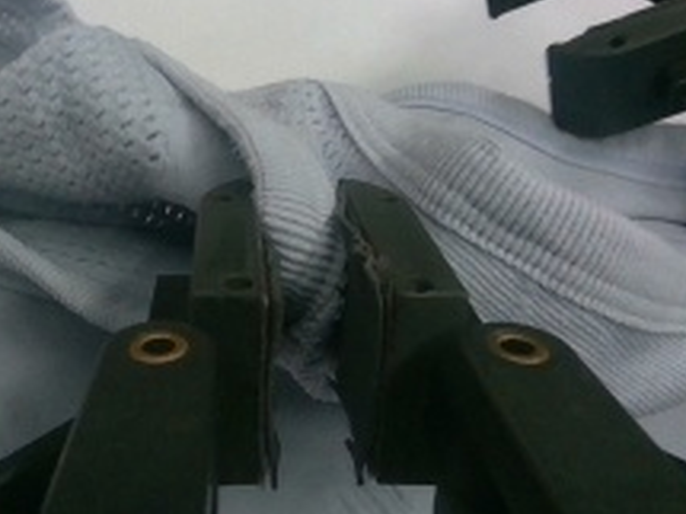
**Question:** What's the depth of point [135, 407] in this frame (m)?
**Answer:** 0.061

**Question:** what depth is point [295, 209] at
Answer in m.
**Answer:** 0.103

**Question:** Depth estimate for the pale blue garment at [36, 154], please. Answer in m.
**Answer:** 0.128

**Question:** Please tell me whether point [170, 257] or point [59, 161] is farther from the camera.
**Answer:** point [170, 257]

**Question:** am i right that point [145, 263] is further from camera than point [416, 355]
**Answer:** Yes.

